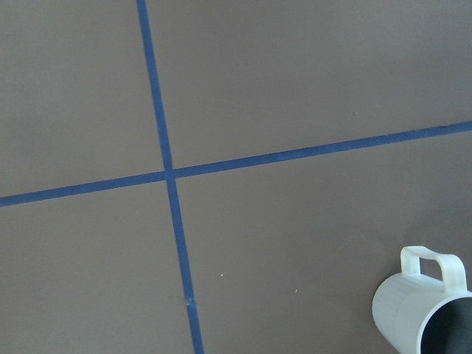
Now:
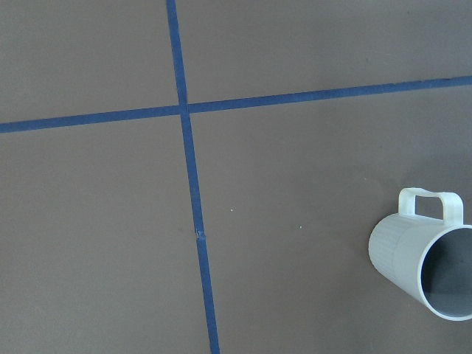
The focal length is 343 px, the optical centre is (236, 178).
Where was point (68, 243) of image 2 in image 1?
[58, 314]
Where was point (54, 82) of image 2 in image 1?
[45, 157]
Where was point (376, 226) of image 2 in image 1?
[379, 287]
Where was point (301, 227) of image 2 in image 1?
[296, 291]
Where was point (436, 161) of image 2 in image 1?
[439, 213]
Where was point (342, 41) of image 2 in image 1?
[327, 97]
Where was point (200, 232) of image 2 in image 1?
[190, 299]
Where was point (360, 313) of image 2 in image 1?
out of view
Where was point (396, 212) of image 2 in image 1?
[399, 271]
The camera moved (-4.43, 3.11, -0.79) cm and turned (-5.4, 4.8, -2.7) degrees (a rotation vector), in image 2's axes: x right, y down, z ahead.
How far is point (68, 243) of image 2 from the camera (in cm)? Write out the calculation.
Match in image 1: (58, 314)
Lens distortion: small
Corrected for the turn = (58, 314) rotated by (5.4, -4.8, 2.7) degrees = (21, 274)
Parallax in x = 21 - 68 = -47 px
Pixels from centre = 21 - 236 = -215 px
Depth = (focal length × move right - pixels from centre × move ahead) / parallax = (343 × (-4.43) - (-215) × (-0.79)) / (-47) = (-1519.49 - 169.85) / (-47) = -1689.34 / (-47) = 35.9 cm
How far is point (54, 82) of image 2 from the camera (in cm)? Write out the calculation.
Match in image 1: (45, 157)
Lens distortion: small
Corrected for the turn = (45, 157) rotated by (5.4, -4.8, 2.7) degrees = (5, 112)
Parallax in x = 5 - 54 = -49 px
Pixels from centre = 5 - 236 = -231 px
Depth = (focal length × move right - pixels from centre × move ahead) / parallax = (343 × (-4.43) - (-231) × (-0.79)) / (-49) = (-1519.49 - 182.49) / (-49) = -1701.98 / (-49) = 34.7 cm
